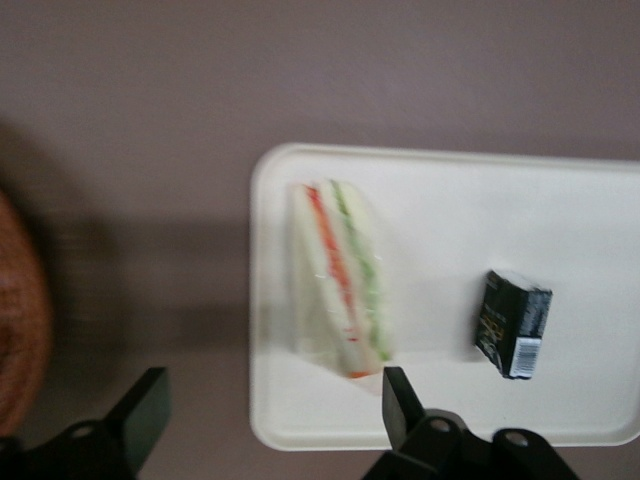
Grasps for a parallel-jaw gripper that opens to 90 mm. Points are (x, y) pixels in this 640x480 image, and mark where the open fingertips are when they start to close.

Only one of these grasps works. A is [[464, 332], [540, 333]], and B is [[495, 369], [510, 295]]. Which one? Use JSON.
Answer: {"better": "A", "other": "finger_hits_object"}

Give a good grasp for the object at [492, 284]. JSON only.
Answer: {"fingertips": [[484, 365], [535, 274]]}

